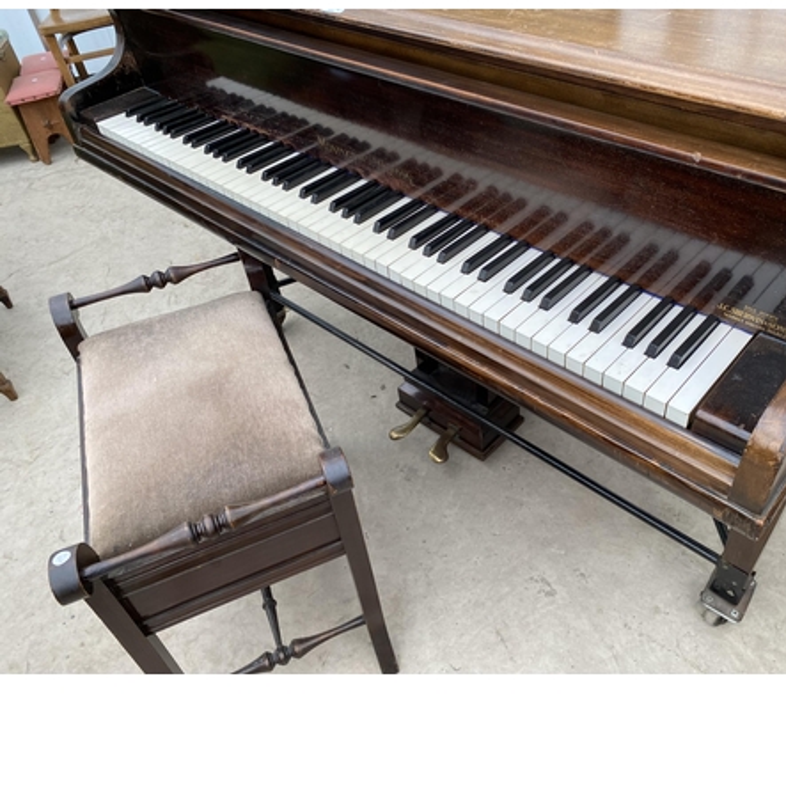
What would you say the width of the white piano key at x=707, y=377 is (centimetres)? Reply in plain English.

Around 2.2 cm, I'd say.

